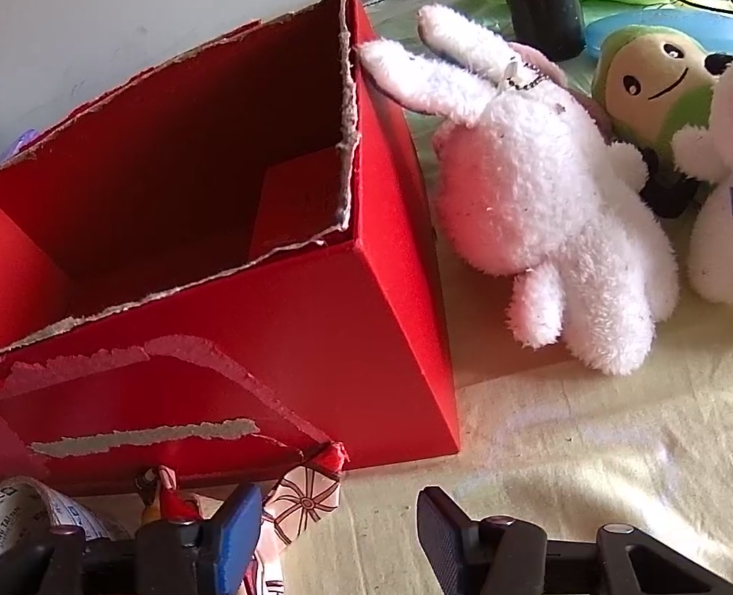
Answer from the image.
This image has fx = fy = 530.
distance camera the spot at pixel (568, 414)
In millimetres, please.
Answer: 209mm
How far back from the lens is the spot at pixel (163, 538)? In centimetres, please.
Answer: 7.7cm
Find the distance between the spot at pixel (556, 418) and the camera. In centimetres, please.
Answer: 21.0cm
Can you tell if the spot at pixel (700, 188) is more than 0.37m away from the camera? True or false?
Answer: false
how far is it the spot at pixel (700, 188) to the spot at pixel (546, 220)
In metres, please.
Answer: 0.102m
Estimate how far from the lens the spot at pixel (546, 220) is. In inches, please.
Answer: 7.2in
